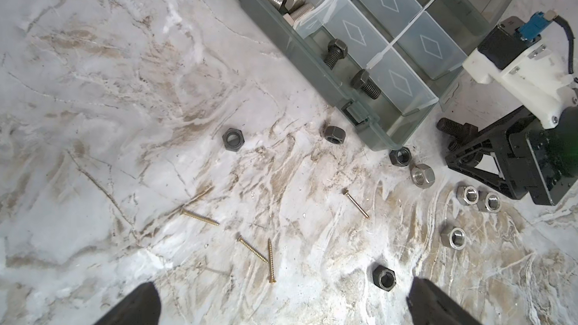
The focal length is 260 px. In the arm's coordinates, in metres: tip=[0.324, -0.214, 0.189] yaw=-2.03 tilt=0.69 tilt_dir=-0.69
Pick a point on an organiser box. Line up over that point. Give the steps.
Organiser box: at (278, 29)
Where the gripper would land: (250, 239)
Error right in the picture ≈ 0.021 m
Error up in the picture ≈ 0.200 m
Picture right, in the arm's axes = (cos(yaw), sin(yaw)) = (cos(-2.03), sin(-2.03)) = (-0.443, -0.896)
Picture up, in the arm's axes = (-sin(yaw), cos(yaw)) = (0.896, -0.443)
Move = error right · picture right + error up · picture up = 0.021 · (-0.443, -0.896) + 0.200 · (0.896, -0.443) = (0.170, -0.107) m
Target = tip + move = (0.324, -0.214) + (0.170, -0.107) = (0.494, -0.321) m
Length of the move = √(0.170² + (-0.107)²) = 0.201 m
Already lined up (within 0.02 m)? 0.201 ≥ 0.02, so no
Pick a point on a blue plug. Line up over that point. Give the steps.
Blue plug: at (532, 27)
Where the gripper would land: (250, 239)
Error right in the picture ≈ 0.222 m
Error up in the picture ≈ 0.168 m
Picture right, in the arm's axes = (cos(yaw), sin(yaw)) = (cos(-2.03), sin(-2.03)) = (-0.443, -0.896)
Picture up, in the arm's axes = (-sin(yaw), cos(yaw)) = (0.896, -0.443)
Move = error right · picture right + error up · picture up = 0.222 · (-0.443, -0.896) + 0.168 · (0.896, -0.443) = (0.052, -0.273) m
Target = tip + move = (0.324, -0.214) + (0.052, -0.273) = (0.376, -0.487) m
Length of the move = √(0.052² + (-0.273)²) = 0.278 m
Already lined up (within 0.02 m)? 0.278 ≥ 0.02, so no
